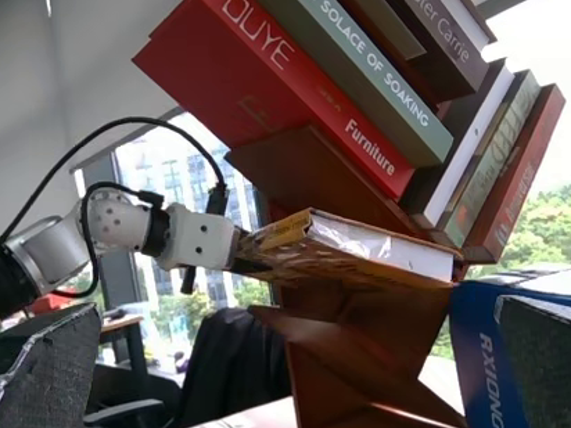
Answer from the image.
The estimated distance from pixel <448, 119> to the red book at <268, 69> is 18.6cm.
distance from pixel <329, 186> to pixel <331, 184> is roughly 0.4cm
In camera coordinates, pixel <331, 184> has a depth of 48.1cm.
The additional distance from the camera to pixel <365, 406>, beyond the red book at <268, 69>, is 20.9cm.
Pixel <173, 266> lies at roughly 47.3cm from the camera.
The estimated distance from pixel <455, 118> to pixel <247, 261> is 22.4cm.
